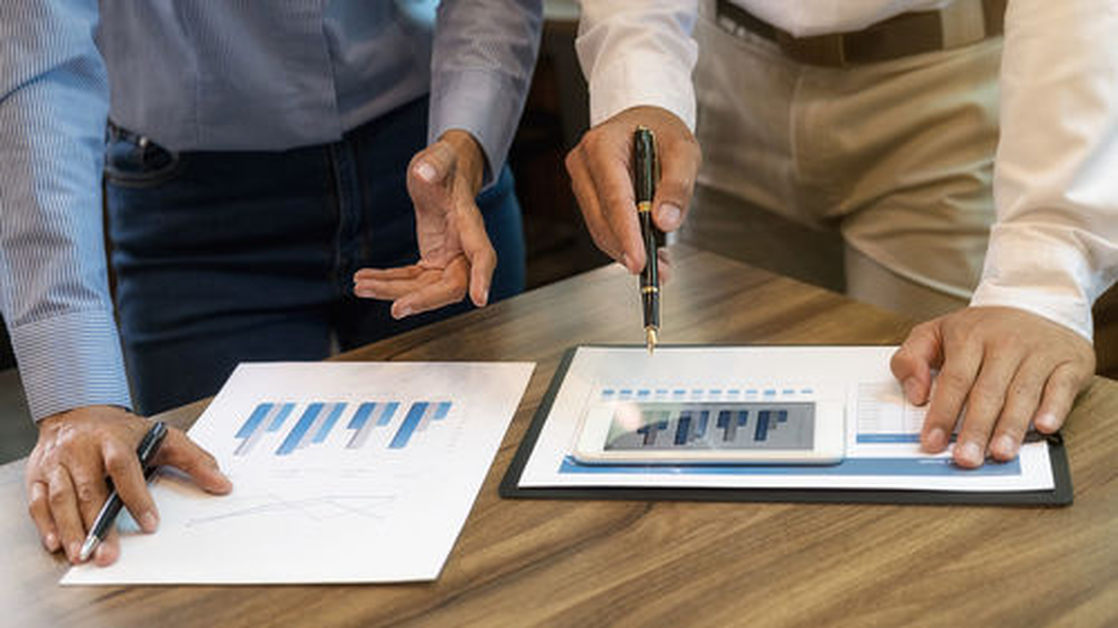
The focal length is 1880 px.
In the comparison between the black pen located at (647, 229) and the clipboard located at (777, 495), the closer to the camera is the clipboard.
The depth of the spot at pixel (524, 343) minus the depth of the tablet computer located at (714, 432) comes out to 16.9 cm.
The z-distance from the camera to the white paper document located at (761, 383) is 111.6 cm.
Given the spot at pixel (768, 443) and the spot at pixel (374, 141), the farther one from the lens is the spot at pixel (374, 141).
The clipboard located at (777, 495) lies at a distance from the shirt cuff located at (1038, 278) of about 24.4 cm.
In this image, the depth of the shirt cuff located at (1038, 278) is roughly 112.7 cm.
